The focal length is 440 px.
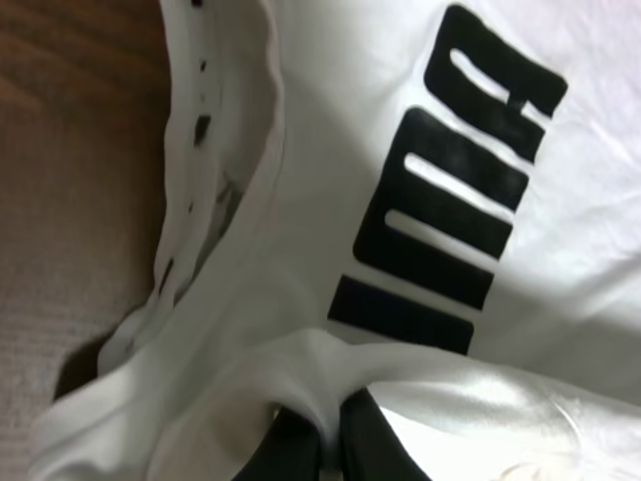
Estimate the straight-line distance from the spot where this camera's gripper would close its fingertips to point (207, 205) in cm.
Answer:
10.8

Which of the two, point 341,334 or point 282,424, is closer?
point 282,424

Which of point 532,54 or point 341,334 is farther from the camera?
point 532,54

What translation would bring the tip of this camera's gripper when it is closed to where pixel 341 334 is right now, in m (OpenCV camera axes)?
(0.008, 0.011, 0.109)

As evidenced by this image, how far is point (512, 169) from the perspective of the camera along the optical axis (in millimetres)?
232

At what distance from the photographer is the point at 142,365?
6.50 inches

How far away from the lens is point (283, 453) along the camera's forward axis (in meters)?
0.06

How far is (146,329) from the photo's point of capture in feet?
0.56

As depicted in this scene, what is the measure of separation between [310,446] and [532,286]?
0.710 feet

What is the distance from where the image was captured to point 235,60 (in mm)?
179

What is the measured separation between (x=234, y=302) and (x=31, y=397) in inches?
3.21

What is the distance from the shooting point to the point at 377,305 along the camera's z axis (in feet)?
0.69

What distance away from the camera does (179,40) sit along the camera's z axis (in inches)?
6.72

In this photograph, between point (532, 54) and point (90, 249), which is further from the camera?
point (532, 54)

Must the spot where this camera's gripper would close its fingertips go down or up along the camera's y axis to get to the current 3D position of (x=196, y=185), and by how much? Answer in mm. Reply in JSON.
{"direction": "up", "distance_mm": 56}

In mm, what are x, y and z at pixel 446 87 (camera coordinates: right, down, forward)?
(63, -76, 213)

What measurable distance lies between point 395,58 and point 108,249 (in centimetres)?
15.1

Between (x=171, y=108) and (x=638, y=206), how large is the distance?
28.0cm

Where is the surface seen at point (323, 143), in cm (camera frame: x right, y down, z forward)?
(0.2, -4.3, 19.5)

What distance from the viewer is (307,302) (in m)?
0.20

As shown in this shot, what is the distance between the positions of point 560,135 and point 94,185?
0.24 m

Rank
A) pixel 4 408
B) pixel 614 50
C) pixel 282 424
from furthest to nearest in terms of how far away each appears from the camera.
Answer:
pixel 614 50, pixel 4 408, pixel 282 424

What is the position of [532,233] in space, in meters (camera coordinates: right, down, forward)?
(0.119, -0.004, 0.240)

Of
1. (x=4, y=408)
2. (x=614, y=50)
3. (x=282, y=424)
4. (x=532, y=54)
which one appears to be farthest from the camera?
(x=614, y=50)

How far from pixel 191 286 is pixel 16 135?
0.08m

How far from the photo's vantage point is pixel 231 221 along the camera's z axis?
183 millimetres

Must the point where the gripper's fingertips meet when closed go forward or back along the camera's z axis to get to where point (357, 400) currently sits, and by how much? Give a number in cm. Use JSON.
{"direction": "back", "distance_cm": 1.8}
